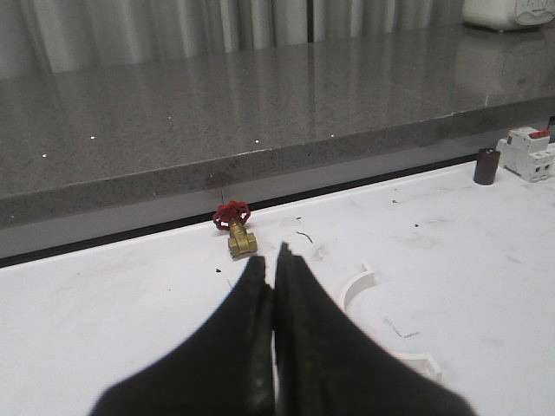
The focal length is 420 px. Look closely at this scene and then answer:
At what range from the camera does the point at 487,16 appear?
1.164 m

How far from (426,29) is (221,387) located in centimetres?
137.3

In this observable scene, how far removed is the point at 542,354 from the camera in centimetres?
39.4

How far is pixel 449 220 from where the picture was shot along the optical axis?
0.585 metres

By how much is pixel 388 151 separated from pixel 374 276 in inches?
9.26

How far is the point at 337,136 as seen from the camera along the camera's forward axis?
2.036 ft

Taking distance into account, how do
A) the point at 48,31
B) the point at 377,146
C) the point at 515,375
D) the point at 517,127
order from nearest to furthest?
1. the point at 515,375
2. the point at 377,146
3. the point at 517,127
4. the point at 48,31

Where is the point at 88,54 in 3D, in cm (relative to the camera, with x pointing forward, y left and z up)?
(105.7, 46.9, 33.2)

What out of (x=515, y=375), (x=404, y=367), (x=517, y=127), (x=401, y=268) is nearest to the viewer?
(x=404, y=367)

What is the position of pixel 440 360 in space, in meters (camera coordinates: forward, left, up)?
(0.395, -0.150, -0.159)

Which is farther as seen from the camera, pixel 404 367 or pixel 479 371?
pixel 479 371

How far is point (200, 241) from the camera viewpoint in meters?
0.576

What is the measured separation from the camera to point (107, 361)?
416 mm

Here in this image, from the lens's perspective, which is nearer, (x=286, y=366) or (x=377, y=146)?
(x=286, y=366)

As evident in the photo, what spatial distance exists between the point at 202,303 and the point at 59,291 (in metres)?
0.177

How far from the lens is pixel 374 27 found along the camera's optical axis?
122.7 centimetres

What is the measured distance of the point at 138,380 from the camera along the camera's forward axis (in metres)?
0.062

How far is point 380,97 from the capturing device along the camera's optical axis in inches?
29.73

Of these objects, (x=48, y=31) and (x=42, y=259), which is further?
(x=48, y=31)

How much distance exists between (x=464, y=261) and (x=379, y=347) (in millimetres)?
486

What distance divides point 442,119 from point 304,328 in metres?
0.646

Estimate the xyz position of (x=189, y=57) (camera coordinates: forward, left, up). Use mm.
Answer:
(1103, 229, 339)

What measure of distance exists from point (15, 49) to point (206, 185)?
2.410 ft
